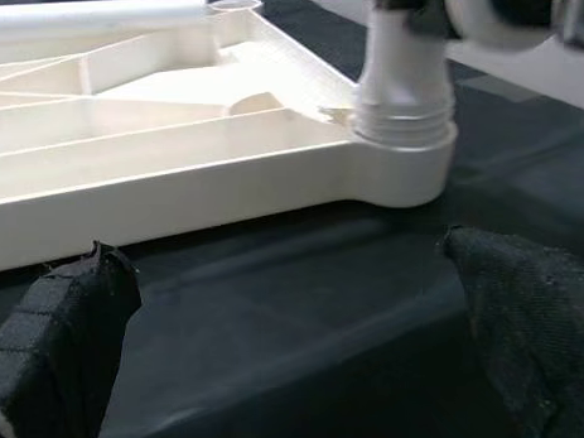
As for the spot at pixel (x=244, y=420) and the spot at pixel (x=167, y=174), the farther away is the spot at pixel (x=167, y=174).
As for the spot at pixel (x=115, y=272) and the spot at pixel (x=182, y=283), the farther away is the spot at pixel (x=182, y=283).
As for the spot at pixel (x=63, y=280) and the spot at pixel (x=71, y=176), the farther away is the spot at pixel (x=71, y=176).
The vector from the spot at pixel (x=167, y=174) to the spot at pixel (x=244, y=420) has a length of 0.105 m.
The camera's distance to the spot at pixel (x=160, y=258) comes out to 0.229 m.
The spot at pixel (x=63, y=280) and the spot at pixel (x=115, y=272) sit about 0.014 m from each other.
